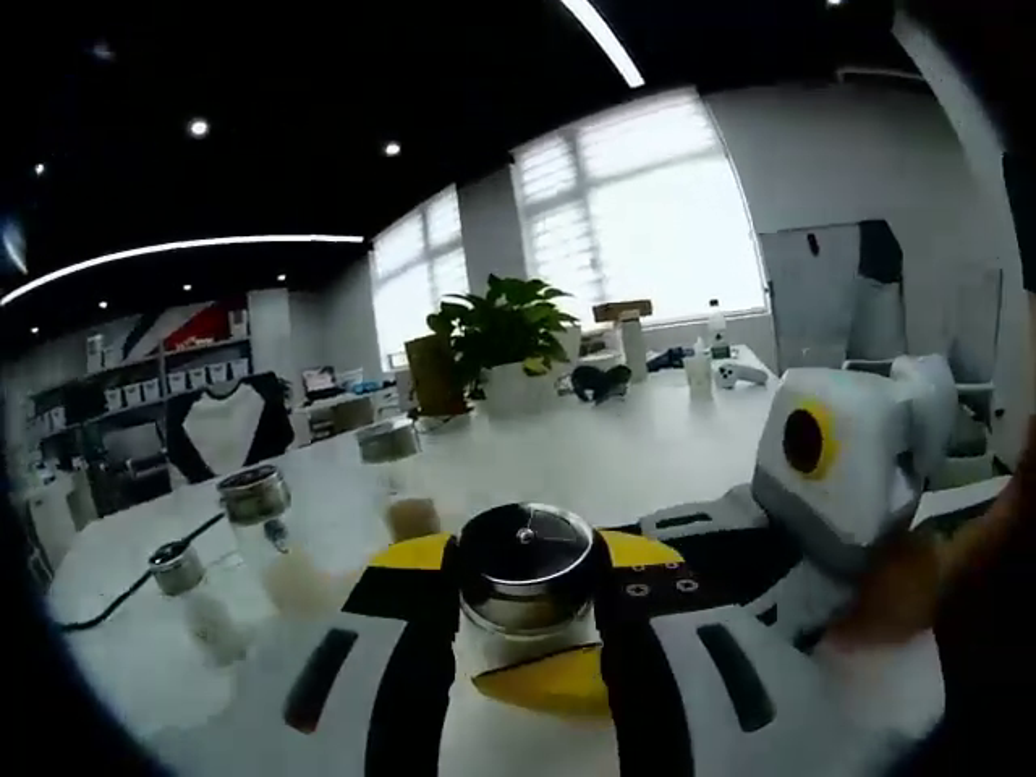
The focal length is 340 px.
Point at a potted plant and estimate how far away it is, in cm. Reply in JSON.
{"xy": [502, 332], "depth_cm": 84.3}
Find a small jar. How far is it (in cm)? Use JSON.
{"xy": [390, 445], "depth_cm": 25.8}
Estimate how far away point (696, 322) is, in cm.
196.3
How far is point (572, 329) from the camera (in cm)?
140.4
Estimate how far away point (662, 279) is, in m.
2.074
